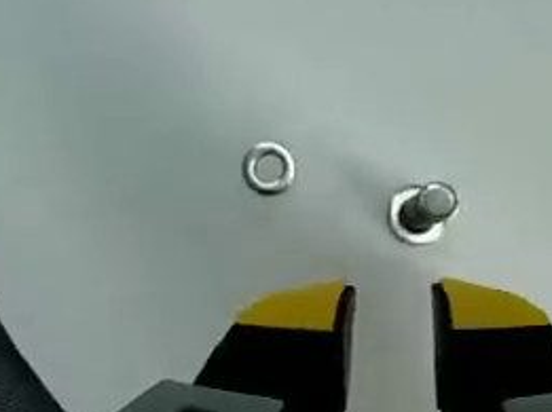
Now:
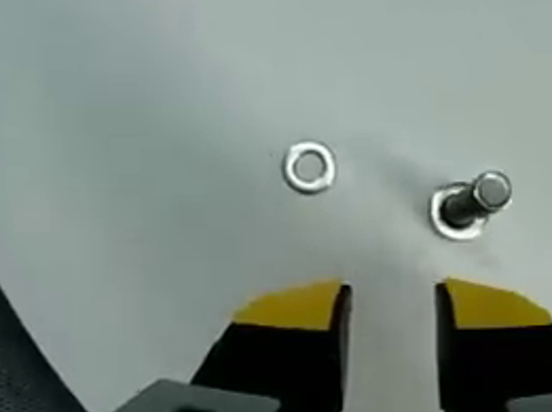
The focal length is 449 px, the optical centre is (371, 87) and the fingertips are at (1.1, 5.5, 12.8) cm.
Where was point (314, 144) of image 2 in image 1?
[274, 144]
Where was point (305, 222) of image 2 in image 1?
[267, 224]
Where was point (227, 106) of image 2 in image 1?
[193, 106]
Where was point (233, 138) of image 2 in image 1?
[203, 140]
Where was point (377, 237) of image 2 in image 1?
[338, 240]
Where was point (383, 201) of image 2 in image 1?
[344, 204]
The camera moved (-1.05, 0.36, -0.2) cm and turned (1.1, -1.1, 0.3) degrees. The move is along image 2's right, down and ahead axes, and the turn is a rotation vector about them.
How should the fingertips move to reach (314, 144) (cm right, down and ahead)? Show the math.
In image 1: (274, 144)
Lens distortion: small
Corrected for the turn = (274, 144) rotated by (-1.1, 1.1, -0.3) degrees = (283, 153)
Shift in x = 283 - 314 = -31 px
Pixels from centre = 283 - 371 = -88 px
Depth = (focal length * move right - pixels from centre * move ahead) / shift = (449 * (-1.05) - (-88) * (-0.2)) / (-31) = (-471.45 - 17.6) / (-31) = -489.05 / (-31) = 15.8 cm
Right of the camera = (x - centre x) * depth / focal length = (314 - 371) * 15.8 / 449 = -2.0 cm
Down from the camera = (y - centre y) * depth / focal length = (144 - 87) * 15.8 / 449 = 2.0 cm
From the fingertips = (right, down, depth) - fingertips = (-2.0, 2.0, 15.8) - (1.1, 5.5, 12.8) = (-3.1, -3.5, 3.0) cm
Between the fingers? no
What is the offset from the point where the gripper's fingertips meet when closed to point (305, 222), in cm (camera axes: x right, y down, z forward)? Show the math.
In image 1: (267, 224)
Lens distortion: too large to triangulate
Depth: about 15.3 cm
Right of the camera: about -2.4 cm
Down from the camera: about 4.8 cm
From the fingertips = (right, down, depth) - fingertips = (-2.4, 4.8, 15.3) - (1.1, 5.5, 12.8) = (-3.5, -0.7, 2.5) cm
Between the fingers? no
